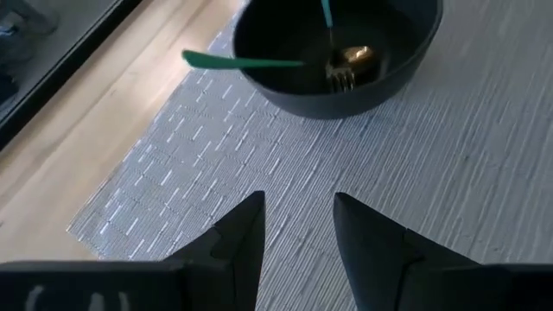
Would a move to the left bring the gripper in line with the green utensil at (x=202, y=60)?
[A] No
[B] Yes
[B] Yes
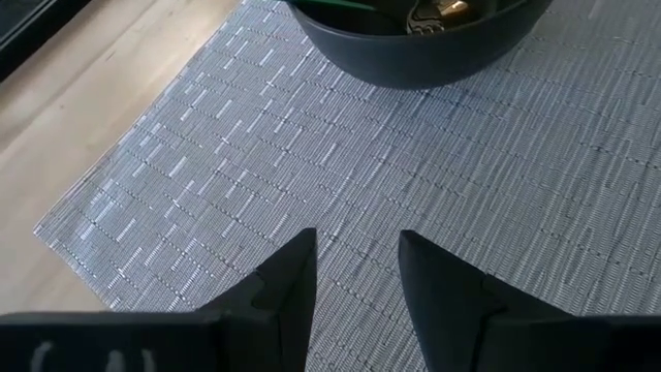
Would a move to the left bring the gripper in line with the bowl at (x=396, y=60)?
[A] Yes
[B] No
[B] No
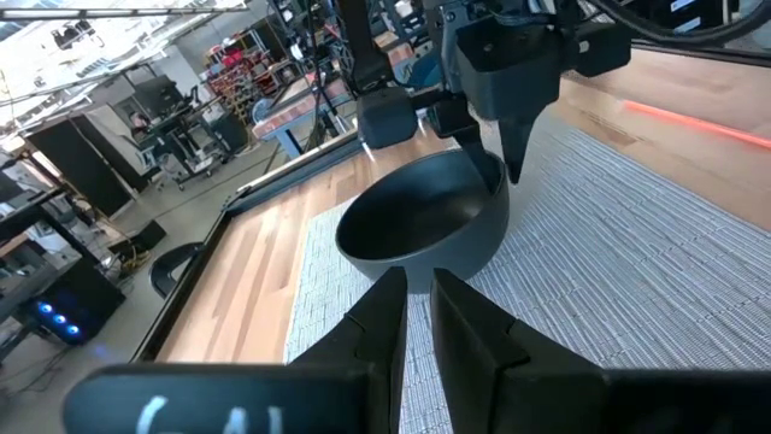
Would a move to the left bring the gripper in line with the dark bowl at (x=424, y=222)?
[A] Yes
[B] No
[B] No
